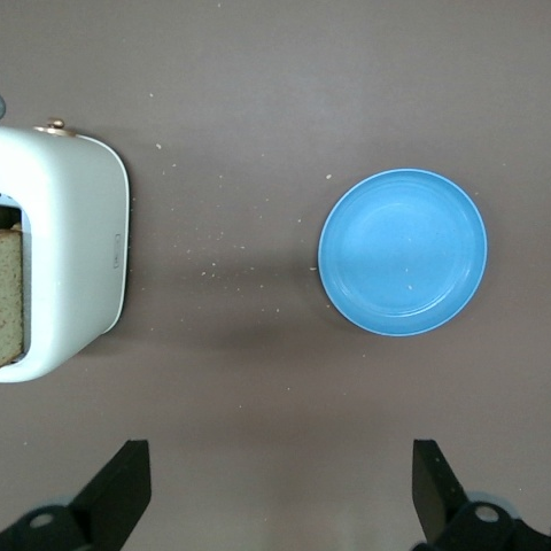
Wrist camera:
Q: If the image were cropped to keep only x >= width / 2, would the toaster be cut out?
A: Yes
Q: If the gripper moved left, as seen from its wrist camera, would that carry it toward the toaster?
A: Yes
